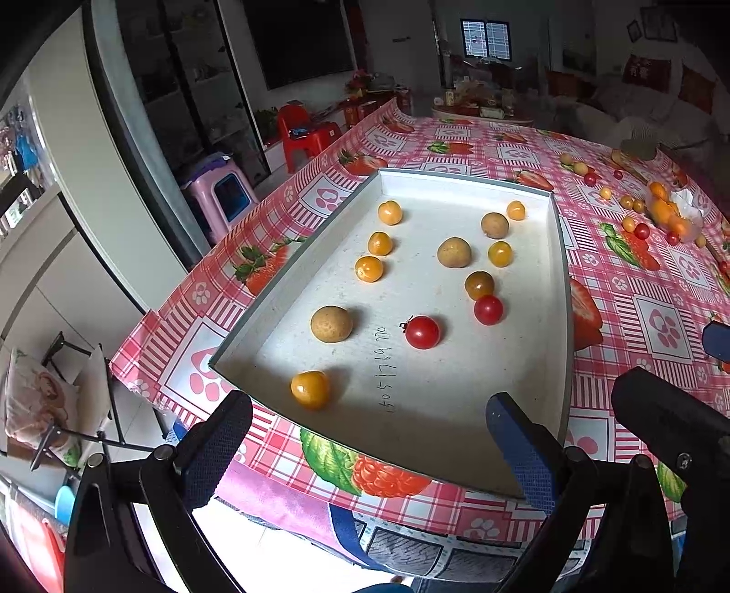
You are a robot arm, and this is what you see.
The red tomato at 422,332 and the shallow white tray at 434,433 are 0.062 m apart.
The red tomato at 422,332 has a width of 0.022 m.
Out of the red tomato at 422,332 and the shallow white tray, the one further from the camera is the red tomato.
